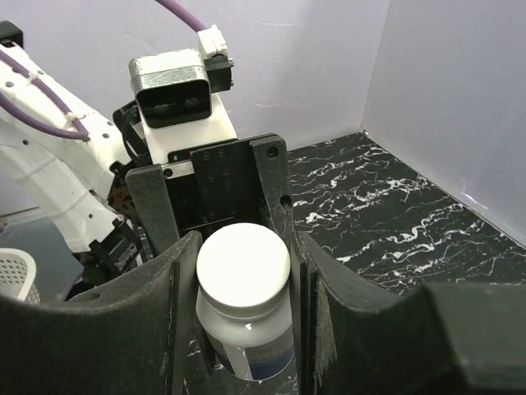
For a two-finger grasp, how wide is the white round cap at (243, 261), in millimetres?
Roughly 37 millimetres.
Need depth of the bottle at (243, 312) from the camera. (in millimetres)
Roughly 125 millimetres.
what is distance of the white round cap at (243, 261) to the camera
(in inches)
Roughly 5.2 inches.
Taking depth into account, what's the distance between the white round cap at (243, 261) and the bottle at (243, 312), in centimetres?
Roughly 2.0 centimetres.
